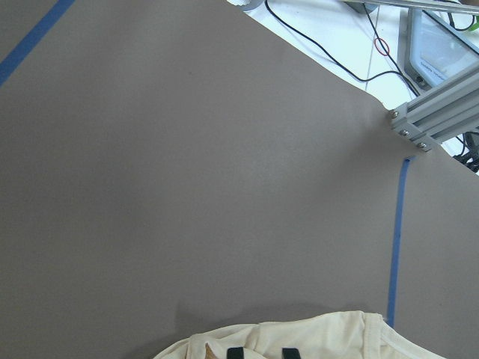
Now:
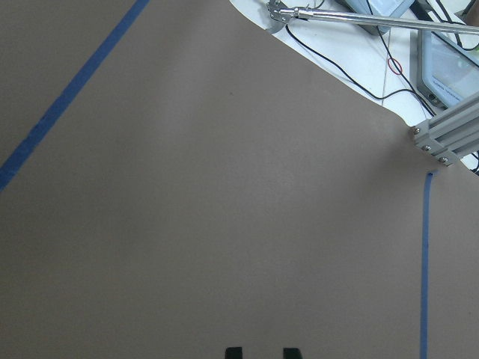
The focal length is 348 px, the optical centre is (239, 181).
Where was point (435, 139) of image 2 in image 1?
[413, 123]
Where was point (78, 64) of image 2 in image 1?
[16, 41]
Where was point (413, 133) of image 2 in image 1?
[391, 117]
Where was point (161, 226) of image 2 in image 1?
[104, 216]
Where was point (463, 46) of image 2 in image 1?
[456, 26]
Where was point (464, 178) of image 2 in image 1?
[443, 164]
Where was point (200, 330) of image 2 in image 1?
[144, 327]
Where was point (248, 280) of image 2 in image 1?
[199, 273]
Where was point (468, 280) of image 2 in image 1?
[442, 271]
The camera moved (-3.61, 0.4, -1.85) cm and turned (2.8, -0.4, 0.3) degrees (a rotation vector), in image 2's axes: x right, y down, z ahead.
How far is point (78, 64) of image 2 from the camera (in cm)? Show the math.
Same point in image 1: (16, 41)
Lens distortion: small
Corrected for the turn = (16, 41) rotated by (-2.8, 0.4, -0.3) degrees = (23, 62)
Shift in x = 23 - 78 = -55 px
Pixels from centre = 23 - 239 = -216 px
Depth = (focal length × move right - pixels from centre × move ahead) / shift = (348 × (-3.61) - (-216) × (-1.85)) / (-55) = (-1256.28 - 399.6) / (-55) = -1655.88 / (-55) = 30.1 cm
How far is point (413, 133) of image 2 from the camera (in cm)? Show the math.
Same point in image 1: (391, 117)
Lens distortion: small
Corrected for the turn = (391, 117) rotated by (-2.8, 0.4, -0.3) degrees = (392, 133)
Shift in x = 392 - 413 = -21 px
Pixels from centre = 392 - 239 = 153 px
Depth = (focal length × move right - pixels from centre × move ahead) / shift = (348 × (-3.61) - 153 × (-1.85)) / (-21) = (-1256.28 - (-283.05)) / (-21) = -973.23 / (-21) = 46.3 cm
